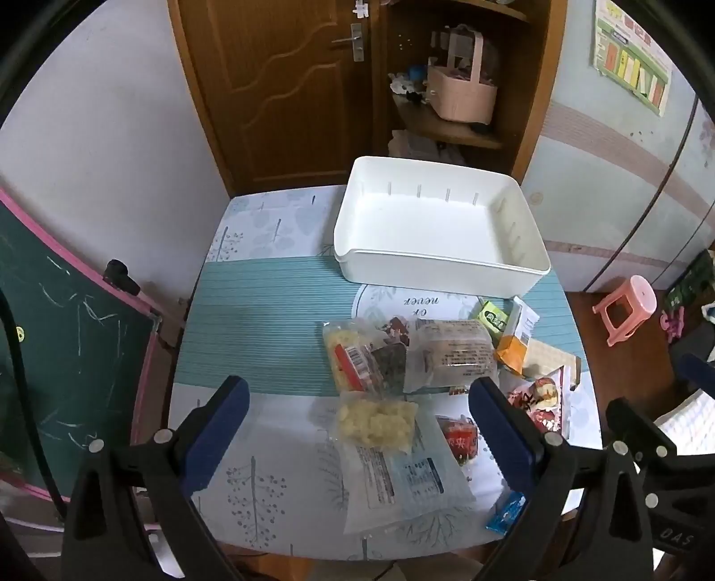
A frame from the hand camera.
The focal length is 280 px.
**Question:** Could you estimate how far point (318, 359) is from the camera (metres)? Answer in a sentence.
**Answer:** From where the picture was taken, point (318, 359) is about 0.367 m away.

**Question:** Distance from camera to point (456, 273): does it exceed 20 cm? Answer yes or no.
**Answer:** yes

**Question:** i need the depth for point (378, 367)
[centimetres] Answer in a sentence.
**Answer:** The z-distance from the camera to point (378, 367) is 31.8 cm.

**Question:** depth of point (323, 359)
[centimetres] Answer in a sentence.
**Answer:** The z-distance from the camera to point (323, 359) is 36.6 cm.

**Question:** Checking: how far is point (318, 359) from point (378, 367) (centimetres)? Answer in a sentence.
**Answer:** The vector from point (318, 359) to point (378, 367) has a length of 9.0 cm.

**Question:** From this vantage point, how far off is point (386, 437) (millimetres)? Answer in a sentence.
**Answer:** The distance between the lens and point (386, 437) is 247 mm.

